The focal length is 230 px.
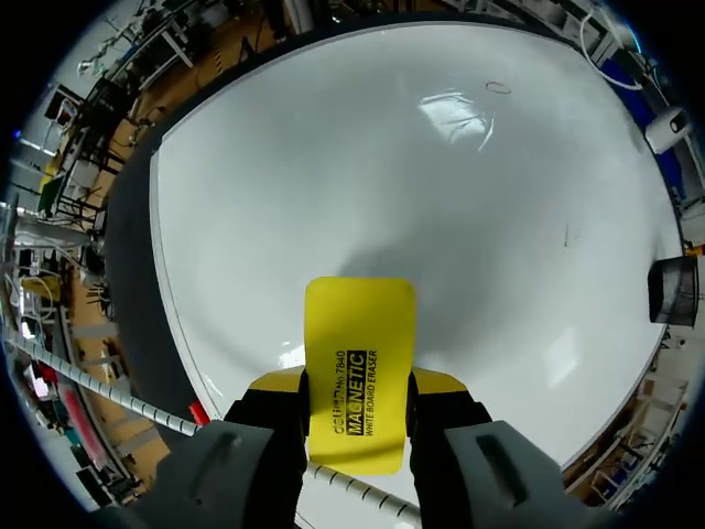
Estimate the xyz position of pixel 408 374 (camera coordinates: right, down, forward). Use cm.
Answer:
(2.1, 4.3, 8.8)

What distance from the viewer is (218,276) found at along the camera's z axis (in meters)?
0.16

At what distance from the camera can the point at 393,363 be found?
0.09 meters

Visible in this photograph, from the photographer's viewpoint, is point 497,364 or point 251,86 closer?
point 497,364

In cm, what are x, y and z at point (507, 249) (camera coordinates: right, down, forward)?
(10.4, -1.4, 13.9)

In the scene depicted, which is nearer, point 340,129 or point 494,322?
point 494,322

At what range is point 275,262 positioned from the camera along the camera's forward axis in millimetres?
153

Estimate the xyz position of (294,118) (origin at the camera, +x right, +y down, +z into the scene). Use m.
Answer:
(-0.054, -0.129, 0.163)

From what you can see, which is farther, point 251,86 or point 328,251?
point 251,86

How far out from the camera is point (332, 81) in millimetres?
164

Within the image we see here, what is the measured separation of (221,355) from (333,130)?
197 mm

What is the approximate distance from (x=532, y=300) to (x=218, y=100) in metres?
0.36

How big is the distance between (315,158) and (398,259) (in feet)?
0.32

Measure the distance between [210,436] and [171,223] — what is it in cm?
20.8

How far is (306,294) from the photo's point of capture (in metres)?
0.09

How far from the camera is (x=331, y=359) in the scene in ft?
0.29

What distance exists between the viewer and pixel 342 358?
88 millimetres

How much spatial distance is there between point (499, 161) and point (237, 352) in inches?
9.85

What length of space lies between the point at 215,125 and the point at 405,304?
0.818ft

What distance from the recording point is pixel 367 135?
0.509 feet

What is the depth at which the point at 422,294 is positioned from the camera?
14.2 centimetres
